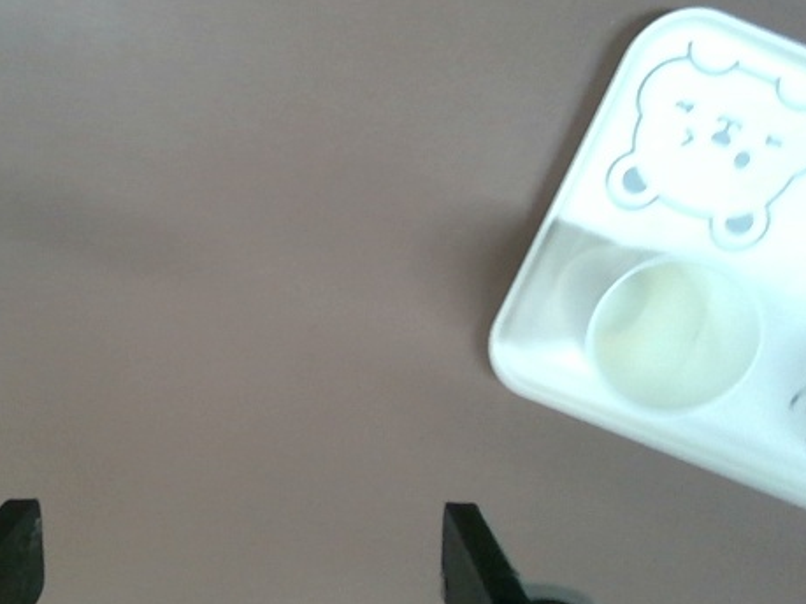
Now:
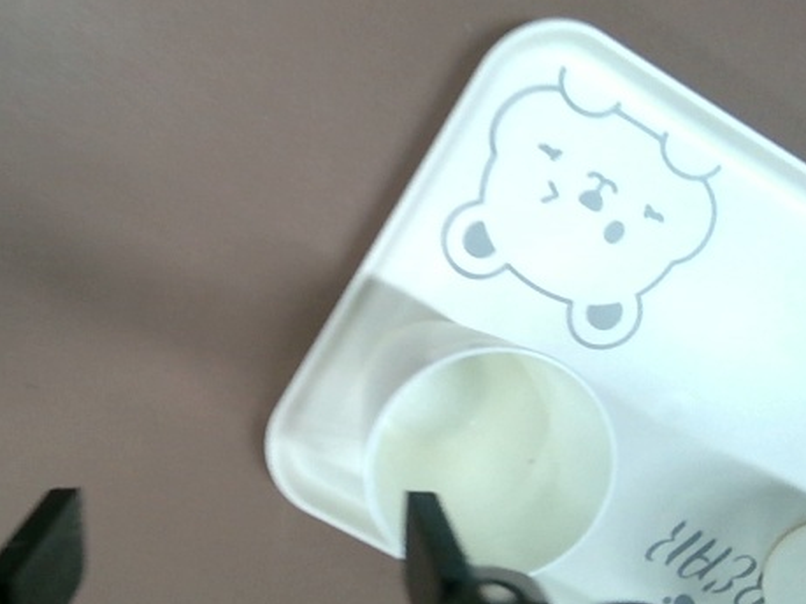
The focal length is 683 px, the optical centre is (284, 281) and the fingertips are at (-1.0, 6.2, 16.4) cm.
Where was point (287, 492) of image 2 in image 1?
[510, 383]
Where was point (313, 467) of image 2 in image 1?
[527, 364]
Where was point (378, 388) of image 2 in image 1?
[575, 298]
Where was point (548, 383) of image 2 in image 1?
[705, 280]
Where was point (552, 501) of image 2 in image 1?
[716, 359]
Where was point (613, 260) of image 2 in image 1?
[743, 181]
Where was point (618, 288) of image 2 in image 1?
[749, 202]
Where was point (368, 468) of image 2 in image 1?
[589, 358]
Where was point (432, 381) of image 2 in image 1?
[615, 291]
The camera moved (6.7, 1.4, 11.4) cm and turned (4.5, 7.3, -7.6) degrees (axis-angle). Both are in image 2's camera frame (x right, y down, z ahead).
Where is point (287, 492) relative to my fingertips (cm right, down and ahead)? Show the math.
Same point in image 1: (510, 383)
Lens distortion: small
Corrected for the turn = (510, 383) rotated by (-4.5, -7.3, 7.6) degrees = (401, 457)
Disparity in x = 401 - 287 = 114 px
Pixels from centre = 401 - 284 = 117 px
Depth = (focal length · move right - pixels from centre · move ahead) / disparity = (683 · 6.7 - 117 · 11.4) / 114 = (4576.1 - 1333.8) / 114 = 3242.3 / 114 = 28.4 cm
Right of the camera = (x - centre x) · depth / focal length = (287 - 284) · 28.4 / 683 = 0.1 cm
Down from the camera = (y - centre y) · depth / focal length = (492 - 281) · 28.4 / 683 = 8.8 cm
From the fingertips = (right, down, depth) - fingertips = (0.1, 8.8, 28.4) - (-1.0, 6.2, 16.4) = (1.1, 2.6, 12.0) cm
Between the fingers? no
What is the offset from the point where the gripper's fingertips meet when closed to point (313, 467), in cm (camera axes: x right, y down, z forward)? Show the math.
Same point in image 1: (527, 364)
Lens distortion: small
Corrected for the turn = (527, 364) rotated by (-4.5, -7.3, 7.6) degrees = (419, 440)
Disparity in x = 419 - 313 = 106 px
Pixels from centre = 419 - 284 = 135 px
Depth = (focal length · move right - pixels from centre · move ahead) / disparity = (683 · 6.7 - 135 · 11.4) / 106 = (4576.1 - 1539) / 106 = 3037.1 / 106 = 28.7 cm
Right of the camera = (x - centre x) · depth / focal length = (313 - 284) · 28.7 / 683 = 1.2 cm
Down from the camera = (y - centre y) · depth / focal length = (467 - 281) · 28.7 / 683 = 7.8 cm
From the fingertips = (right, down, depth) - fingertips = (1.2, 7.8, 28.7) - (-1.0, 6.2, 16.4) = (2.2, 1.6, 12.3) cm
Between the fingers? no
